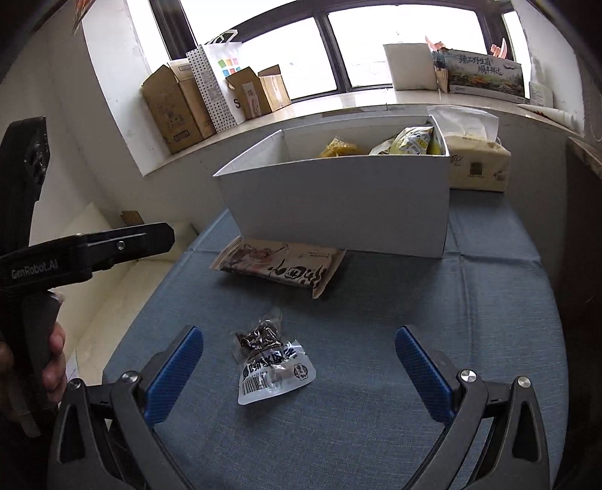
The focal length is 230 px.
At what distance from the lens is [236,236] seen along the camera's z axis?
1.270 feet

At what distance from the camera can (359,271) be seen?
252 millimetres

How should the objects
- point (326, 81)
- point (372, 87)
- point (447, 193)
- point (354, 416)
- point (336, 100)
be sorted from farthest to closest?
1. point (326, 81)
2. point (372, 87)
3. point (336, 100)
4. point (447, 193)
5. point (354, 416)

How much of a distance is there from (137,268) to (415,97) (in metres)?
1.360

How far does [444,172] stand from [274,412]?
0.826 feet

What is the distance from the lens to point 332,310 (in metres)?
0.227

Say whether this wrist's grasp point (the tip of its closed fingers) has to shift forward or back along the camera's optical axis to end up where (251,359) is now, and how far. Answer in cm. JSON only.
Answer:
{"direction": "forward", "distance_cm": 6.4}

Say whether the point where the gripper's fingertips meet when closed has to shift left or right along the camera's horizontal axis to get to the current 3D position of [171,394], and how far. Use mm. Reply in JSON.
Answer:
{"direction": "left", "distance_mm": 51}

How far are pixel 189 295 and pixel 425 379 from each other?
314mm

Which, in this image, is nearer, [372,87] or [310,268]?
[310,268]

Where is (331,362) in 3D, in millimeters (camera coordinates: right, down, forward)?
(30, 88, 187)

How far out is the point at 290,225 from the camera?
0.291 meters

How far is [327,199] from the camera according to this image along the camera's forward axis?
23.9 centimetres

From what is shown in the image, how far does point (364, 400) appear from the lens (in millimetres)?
153

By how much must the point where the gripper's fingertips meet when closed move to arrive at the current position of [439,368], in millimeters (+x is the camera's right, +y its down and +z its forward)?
(53, 4, -61)

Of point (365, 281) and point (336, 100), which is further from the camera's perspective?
point (336, 100)

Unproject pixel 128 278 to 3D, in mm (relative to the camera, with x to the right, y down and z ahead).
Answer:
(-883, 92, 979)

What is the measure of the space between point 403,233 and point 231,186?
21.9 cm

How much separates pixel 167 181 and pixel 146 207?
294mm

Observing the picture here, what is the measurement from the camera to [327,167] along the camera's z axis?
0.211 m

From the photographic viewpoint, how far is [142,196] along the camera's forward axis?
2.840ft

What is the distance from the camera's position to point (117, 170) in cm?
78.4

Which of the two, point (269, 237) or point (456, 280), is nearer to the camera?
point (456, 280)

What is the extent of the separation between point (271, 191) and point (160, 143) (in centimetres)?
90.0

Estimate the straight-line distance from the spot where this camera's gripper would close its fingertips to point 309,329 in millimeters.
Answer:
95

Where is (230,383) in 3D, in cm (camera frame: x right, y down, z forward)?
(-6.4, 11.8, 19.6)

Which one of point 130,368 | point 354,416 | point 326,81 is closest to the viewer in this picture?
point 354,416
